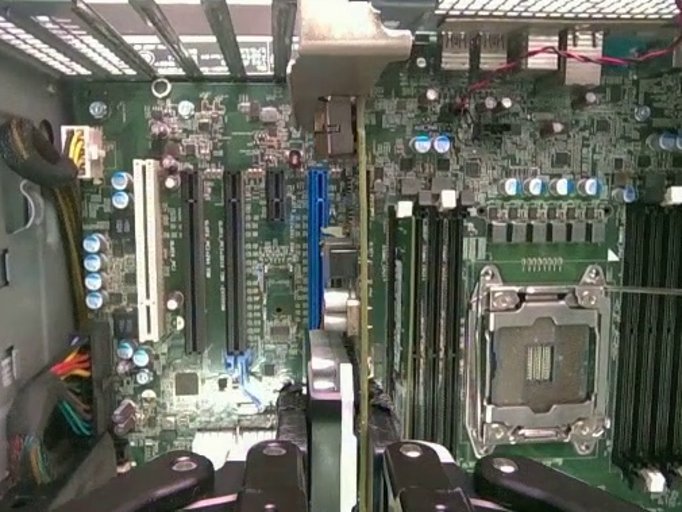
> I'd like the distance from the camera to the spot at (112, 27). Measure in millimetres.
170
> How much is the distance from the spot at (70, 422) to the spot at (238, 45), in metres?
0.176
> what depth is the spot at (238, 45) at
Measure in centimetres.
19.6
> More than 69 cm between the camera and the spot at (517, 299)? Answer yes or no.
No.
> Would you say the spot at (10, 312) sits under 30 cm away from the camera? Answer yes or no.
Yes.
